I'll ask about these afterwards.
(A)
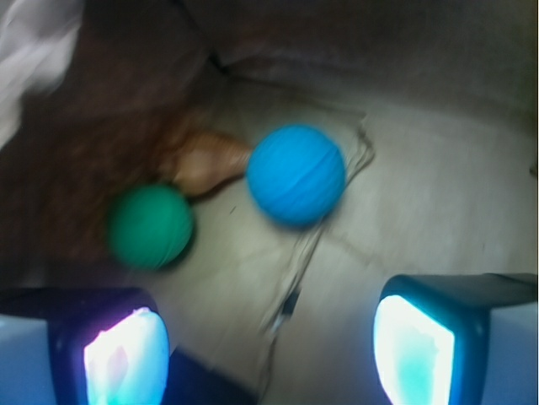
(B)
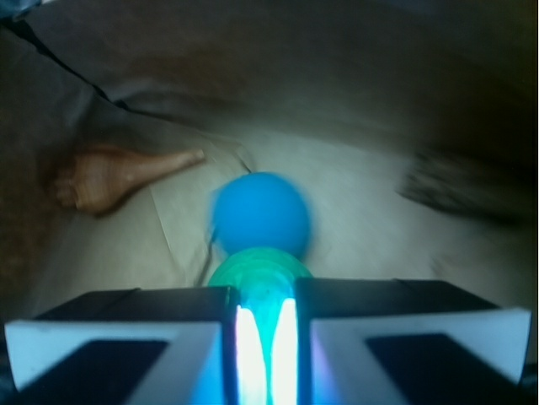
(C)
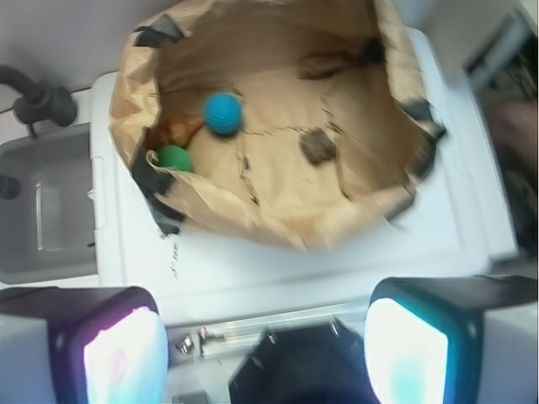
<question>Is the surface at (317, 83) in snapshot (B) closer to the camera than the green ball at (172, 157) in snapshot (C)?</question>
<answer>yes</answer>
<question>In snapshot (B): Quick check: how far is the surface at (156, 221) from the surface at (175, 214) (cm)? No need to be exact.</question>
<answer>1</answer>
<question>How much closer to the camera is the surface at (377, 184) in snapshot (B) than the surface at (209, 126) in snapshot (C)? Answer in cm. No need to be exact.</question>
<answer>15</answer>
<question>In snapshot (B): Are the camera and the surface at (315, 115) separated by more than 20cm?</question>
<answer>no</answer>
